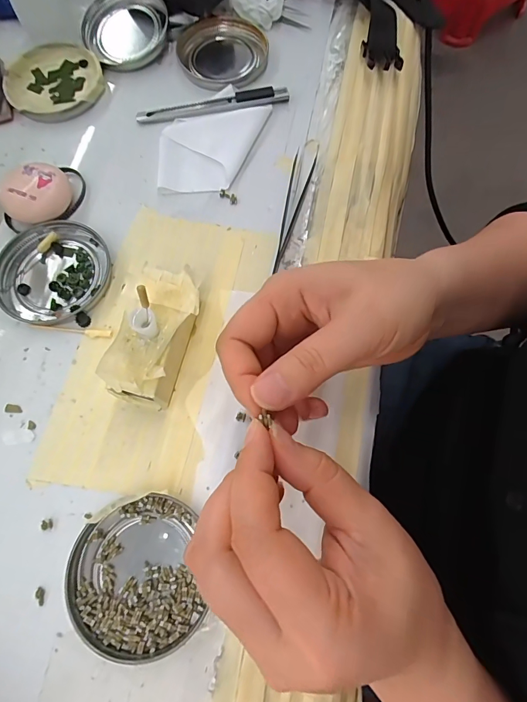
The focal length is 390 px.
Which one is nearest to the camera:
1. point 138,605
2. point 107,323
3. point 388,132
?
point 138,605

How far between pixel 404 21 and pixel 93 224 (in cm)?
33.5

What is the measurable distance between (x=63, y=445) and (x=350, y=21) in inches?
17.17

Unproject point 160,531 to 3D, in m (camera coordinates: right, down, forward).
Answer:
(-0.060, 0.105, 0.227)

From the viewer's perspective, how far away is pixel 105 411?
0.248 meters

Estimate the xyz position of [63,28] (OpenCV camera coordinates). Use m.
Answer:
(-0.178, -0.288, 0.341)

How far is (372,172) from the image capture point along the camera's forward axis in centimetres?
29.2

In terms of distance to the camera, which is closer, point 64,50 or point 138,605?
point 138,605

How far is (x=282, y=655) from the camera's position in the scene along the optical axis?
126mm

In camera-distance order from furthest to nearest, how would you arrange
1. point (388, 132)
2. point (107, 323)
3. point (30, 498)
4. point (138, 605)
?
point (388, 132)
point (107, 323)
point (30, 498)
point (138, 605)

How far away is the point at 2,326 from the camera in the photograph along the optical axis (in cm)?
26.7

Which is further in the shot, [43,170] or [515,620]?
[43,170]

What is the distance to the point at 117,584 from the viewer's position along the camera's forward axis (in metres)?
0.218

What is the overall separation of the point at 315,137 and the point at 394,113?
7.0 centimetres

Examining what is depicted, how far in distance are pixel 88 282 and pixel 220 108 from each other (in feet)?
0.593

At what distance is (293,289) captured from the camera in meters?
0.183

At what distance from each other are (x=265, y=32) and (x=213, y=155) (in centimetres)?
15.3

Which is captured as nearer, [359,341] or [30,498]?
[359,341]

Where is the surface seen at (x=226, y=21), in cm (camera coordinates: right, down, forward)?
(-3.3, -29.9, 34.5)

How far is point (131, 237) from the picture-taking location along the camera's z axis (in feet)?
0.941

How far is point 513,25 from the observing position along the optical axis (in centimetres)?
149.6

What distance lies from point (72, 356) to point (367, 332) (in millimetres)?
198

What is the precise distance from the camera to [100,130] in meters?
0.320
